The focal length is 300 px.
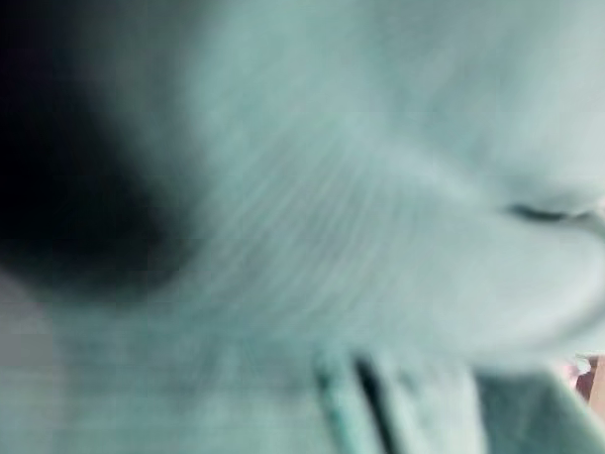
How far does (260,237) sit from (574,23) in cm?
8.5

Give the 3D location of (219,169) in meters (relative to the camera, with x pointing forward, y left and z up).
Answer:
(0.062, 0.017, 0.012)

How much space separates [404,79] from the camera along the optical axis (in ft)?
0.219

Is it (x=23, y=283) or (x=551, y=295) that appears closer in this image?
(x=23, y=283)

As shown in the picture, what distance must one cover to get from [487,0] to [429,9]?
13 mm

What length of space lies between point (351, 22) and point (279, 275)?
53mm

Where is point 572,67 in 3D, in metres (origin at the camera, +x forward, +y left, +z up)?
(0.066, -0.062, 0.036)

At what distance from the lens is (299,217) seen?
6.3 centimetres

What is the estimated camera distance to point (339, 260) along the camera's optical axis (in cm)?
6.4

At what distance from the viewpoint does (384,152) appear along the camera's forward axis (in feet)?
0.226

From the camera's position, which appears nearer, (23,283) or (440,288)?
(23,283)

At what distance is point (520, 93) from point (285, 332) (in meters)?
0.076

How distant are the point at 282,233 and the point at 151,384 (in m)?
0.034

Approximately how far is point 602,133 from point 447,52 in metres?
0.044

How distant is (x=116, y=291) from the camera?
0.176ft

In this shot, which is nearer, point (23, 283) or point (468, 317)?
point (23, 283)

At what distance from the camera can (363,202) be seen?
6.7 cm

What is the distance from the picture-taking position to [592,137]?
0.070 m

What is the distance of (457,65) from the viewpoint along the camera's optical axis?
67mm

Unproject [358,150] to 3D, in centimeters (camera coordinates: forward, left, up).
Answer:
(6.7, -1.3, 1.7)

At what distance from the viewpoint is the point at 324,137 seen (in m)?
0.064
